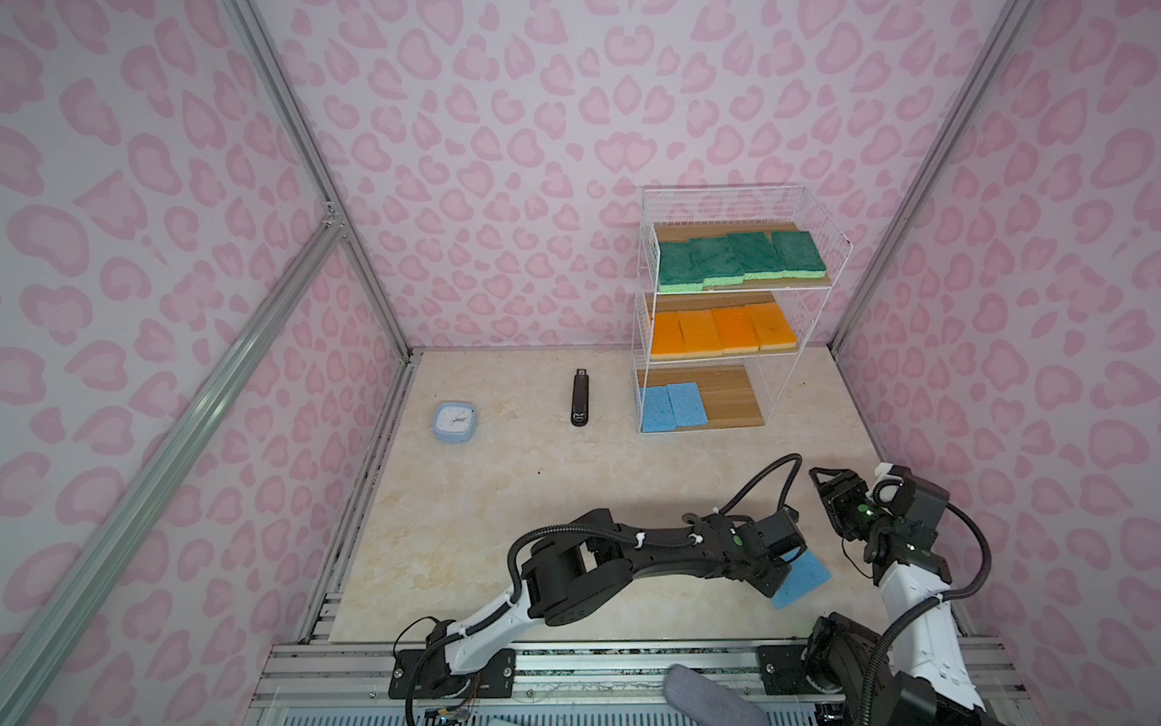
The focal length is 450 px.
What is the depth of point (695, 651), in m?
0.778
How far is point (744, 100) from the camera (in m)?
0.821
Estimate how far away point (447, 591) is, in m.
0.837
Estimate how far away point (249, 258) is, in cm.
73.9
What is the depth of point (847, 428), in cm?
106.3
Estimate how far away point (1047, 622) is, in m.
0.703
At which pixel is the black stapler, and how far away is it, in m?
(580, 383), 1.139 m
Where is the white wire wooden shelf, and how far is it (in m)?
(733, 284), 0.741 m
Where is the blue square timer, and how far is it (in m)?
(453, 423), 1.038 m
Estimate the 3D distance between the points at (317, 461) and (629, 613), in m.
0.679
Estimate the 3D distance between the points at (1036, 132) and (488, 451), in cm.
113.0
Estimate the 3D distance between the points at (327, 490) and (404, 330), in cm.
45.7
